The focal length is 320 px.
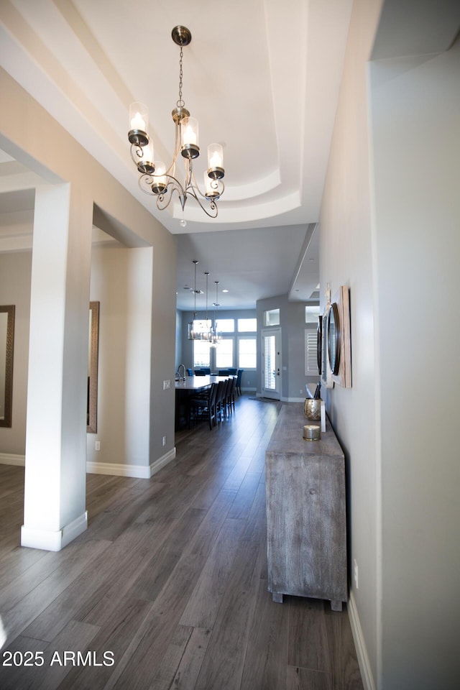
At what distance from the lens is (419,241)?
1208 mm

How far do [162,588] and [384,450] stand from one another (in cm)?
170

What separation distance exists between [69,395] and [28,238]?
2.87 metres

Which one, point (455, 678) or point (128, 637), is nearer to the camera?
point (455, 678)

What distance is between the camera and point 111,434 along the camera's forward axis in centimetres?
402

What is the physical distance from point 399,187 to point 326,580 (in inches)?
78.4

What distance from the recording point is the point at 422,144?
124 cm

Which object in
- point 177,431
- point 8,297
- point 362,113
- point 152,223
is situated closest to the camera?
point 362,113

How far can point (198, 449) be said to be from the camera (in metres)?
5.11

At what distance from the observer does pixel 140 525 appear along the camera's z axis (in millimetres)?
2773

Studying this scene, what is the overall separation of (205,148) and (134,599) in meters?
3.73

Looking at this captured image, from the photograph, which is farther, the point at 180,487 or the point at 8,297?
the point at 8,297

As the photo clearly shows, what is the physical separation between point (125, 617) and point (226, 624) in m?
0.55

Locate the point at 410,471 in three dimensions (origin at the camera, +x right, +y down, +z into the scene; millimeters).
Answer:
(658, 463, 1185)

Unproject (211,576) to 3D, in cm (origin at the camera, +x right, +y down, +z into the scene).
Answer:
(-12, 152, 212)

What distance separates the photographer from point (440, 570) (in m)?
1.16

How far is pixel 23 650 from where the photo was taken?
5.13 feet

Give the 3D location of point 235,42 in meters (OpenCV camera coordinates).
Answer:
(0.03, -1.93, 2.07)

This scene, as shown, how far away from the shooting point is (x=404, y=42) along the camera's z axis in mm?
1205

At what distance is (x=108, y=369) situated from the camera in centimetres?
406

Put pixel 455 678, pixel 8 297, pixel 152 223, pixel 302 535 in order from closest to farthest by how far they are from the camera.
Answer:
pixel 455 678
pixel 302 535
pixel 152 223
pixel 8 297

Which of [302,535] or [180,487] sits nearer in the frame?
[302,535]

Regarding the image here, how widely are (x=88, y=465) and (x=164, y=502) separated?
1414mm
